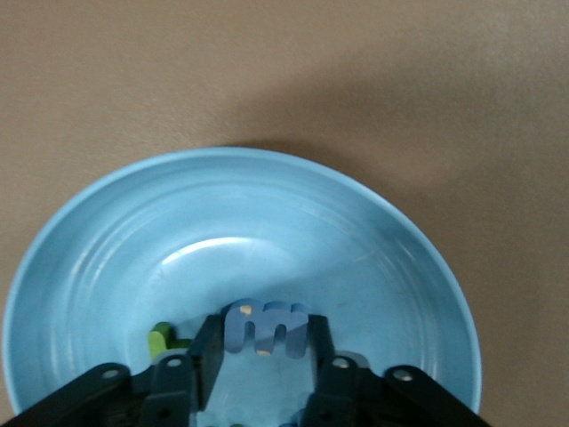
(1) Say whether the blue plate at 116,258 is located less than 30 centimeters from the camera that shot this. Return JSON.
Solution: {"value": true}
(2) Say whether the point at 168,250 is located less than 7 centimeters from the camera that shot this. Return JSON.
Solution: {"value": false}
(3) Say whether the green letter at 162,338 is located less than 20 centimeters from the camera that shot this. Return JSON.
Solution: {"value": true}
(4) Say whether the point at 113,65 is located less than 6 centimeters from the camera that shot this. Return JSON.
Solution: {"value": false}
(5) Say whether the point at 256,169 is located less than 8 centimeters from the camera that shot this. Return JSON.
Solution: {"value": false}
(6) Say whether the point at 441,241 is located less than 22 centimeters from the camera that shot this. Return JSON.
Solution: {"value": true}
